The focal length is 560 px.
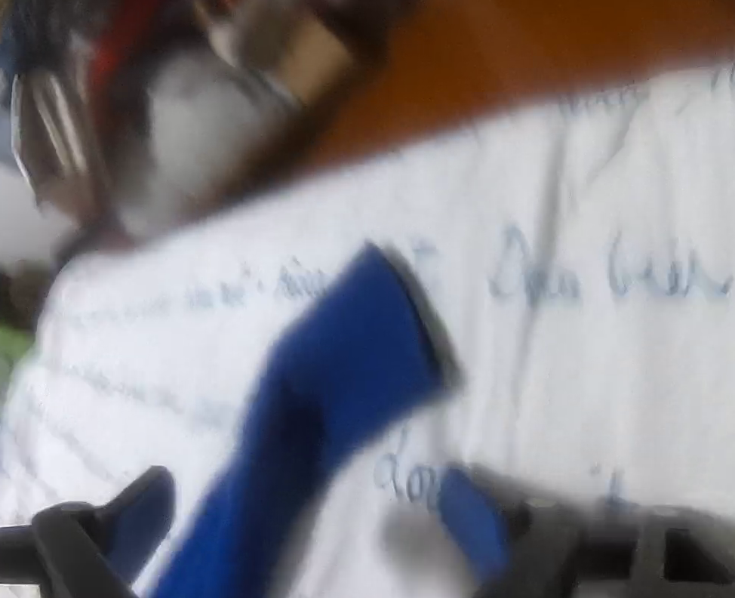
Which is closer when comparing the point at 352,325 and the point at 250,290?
the point at 352,325

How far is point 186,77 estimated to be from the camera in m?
1.429

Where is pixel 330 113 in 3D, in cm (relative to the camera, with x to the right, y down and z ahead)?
(-10.3, -55.4, 162.6)

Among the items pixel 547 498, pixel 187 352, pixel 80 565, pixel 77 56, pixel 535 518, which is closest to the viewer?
pixel 80 565

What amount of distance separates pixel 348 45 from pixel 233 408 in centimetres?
147.3

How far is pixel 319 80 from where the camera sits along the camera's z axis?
156.1cm

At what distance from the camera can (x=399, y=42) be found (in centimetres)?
154.5

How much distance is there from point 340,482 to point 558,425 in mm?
79

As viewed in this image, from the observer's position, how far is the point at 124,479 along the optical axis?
13.38 inches

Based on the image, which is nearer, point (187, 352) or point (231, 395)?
point (231, 395)

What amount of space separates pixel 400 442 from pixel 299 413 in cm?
4.1

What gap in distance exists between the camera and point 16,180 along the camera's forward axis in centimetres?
210.5

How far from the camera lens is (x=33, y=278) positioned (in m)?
2.451

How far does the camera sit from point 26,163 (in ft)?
4.359

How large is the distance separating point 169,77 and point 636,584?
1.621 m

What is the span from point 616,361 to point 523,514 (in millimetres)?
57

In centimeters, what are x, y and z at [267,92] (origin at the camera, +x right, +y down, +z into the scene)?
(-27.2, -59.1, 151.7)

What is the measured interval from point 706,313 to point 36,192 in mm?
1654

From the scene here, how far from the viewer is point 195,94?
1.443 m

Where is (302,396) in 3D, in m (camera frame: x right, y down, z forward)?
(-0.023, 0.035, 0.199)

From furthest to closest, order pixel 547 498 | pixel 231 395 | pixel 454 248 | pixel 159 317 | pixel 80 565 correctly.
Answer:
1. pixel 159 317
2. pixel 231 395
3. pixel 454 248
4. pixel 547 498
5. pixel 80 565

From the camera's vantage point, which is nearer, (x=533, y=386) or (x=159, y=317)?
(x=533, y=386)

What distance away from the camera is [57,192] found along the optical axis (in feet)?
4.647
